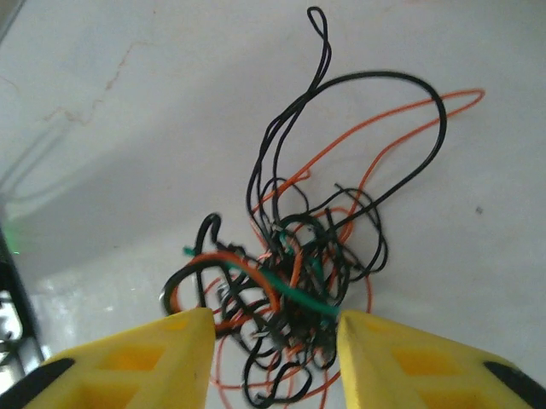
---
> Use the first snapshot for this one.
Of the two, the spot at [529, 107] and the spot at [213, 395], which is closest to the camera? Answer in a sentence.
The spot at [529, 107] is closer to the camera.
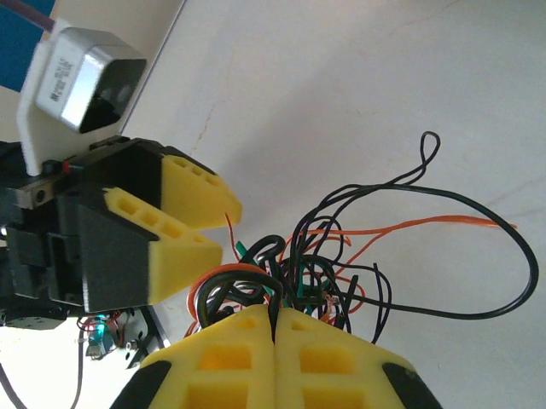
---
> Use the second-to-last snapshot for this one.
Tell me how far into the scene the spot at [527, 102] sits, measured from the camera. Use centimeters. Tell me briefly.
Roughly 15.5 cm.
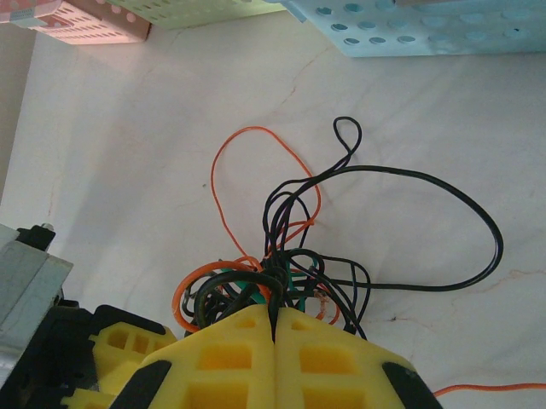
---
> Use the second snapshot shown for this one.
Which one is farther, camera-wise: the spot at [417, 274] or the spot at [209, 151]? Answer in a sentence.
The more distant is the spot at [209, 151].
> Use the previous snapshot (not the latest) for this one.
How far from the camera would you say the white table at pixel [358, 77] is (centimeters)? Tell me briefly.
27.2 cm from the camera.
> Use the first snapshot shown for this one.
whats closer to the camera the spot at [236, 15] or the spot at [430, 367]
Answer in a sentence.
The spot at [430, 367] is closer.
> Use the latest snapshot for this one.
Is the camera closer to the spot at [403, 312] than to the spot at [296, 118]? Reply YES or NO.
YES
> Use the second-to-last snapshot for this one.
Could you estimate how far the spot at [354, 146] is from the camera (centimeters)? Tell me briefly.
Around 26.1 cm.
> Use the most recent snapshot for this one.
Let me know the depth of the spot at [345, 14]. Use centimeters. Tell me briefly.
Approximately 15.0 cm.
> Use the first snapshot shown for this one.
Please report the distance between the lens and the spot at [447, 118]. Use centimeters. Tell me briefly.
Maybe 16.9 cm.
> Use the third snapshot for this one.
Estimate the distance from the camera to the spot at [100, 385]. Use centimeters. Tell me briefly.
17.4 cm or so.
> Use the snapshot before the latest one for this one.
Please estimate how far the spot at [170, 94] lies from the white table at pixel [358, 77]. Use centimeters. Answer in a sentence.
I get 29.5 cm.
